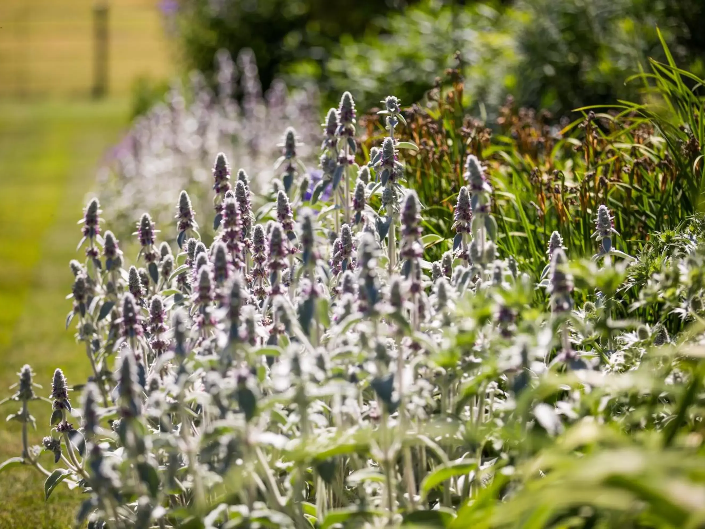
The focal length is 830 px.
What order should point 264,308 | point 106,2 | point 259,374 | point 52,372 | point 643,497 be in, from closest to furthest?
point 643,497 → point 259,374 → point 264,308 → point 52,372 → point 106,2

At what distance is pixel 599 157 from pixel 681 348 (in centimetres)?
224

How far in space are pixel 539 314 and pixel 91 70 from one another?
35784 mm

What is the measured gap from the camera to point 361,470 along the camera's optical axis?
247 cm

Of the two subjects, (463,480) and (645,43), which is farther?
(645,43)

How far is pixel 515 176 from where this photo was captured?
444 cm

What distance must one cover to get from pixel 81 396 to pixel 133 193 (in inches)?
245

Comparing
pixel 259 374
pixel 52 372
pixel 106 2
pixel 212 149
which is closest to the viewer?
pixel 259 374

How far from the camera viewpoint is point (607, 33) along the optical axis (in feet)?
22.3

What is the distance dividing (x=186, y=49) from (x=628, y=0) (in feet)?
26.3

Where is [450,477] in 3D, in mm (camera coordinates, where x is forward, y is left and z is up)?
(2546, -299, -648)

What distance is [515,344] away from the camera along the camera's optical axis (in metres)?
2.24

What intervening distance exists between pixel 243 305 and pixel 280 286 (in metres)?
0.22

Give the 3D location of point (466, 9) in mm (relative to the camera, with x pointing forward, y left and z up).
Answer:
(9656, -1311, 2941)

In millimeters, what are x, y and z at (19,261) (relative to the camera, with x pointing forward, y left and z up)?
(9360, 3752, 31)

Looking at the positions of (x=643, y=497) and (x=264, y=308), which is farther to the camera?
(x=264, y=308)

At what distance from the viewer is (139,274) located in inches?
127

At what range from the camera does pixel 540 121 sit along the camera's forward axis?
18.1 ft

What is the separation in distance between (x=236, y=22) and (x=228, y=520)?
35.7 feet

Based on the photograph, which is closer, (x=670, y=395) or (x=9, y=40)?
(x=670, y=395)

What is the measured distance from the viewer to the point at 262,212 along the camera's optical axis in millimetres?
4138

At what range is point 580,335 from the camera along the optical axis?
3.01 metres

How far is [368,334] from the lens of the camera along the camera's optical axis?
2398mm
